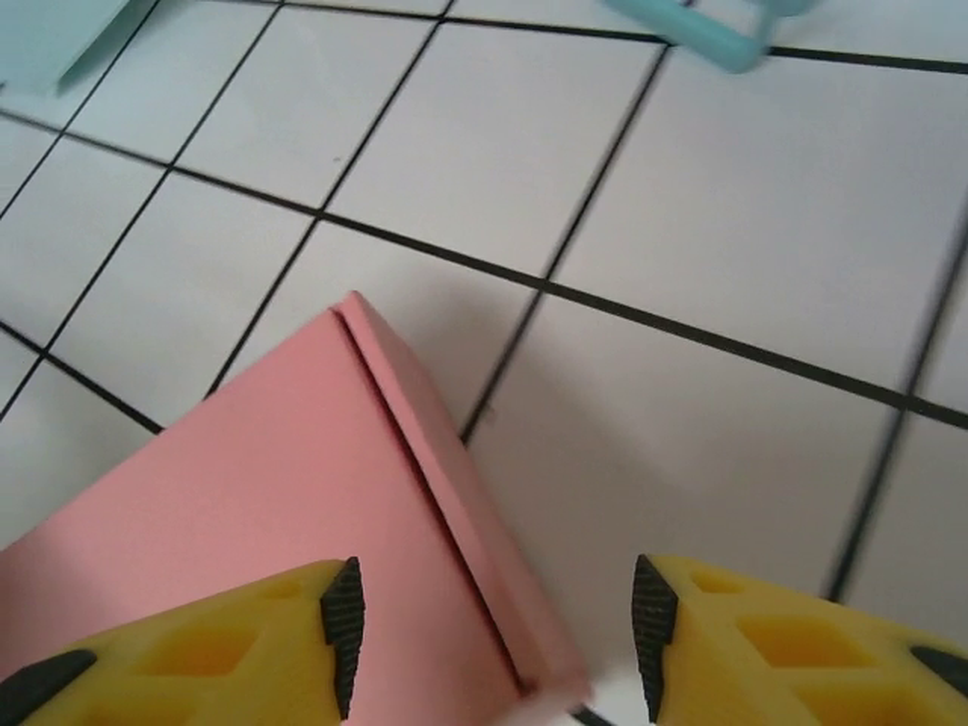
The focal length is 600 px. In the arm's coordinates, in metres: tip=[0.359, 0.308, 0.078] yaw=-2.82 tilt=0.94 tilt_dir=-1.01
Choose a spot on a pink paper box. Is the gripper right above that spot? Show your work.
Pink paper box: pixel (327, 452)
Going straight down, the gripper lands at: (559, 605)
Error right in the image ≈ -0.048 m
Error up in the image ≈ 0.034 m
Image right, in the arm's axes = (cos(yaw), sin(yaw)) = (cos(-2.82), sin(-2.82)) = (-0.949, -0.316)
Image up, in the arm's axes = (-sin(yaw), cos(yaw)) = (0.316, -0.949)
Move = error right × image right + error up × image up = -0.048 × (-0.949, -0.316) + 0.034 × (0.316, -0.949) = (0.056, -0.017) m
Goal = tip + move = (0.359, 0.308) + (0.056, -0.017) = (0.415, 0.291) m
Length of the move = √(0.056² + (-0.017)²) = 0.059 m
Lined up (within 0.02 m)? 0.059 ≥ 0.02, so no
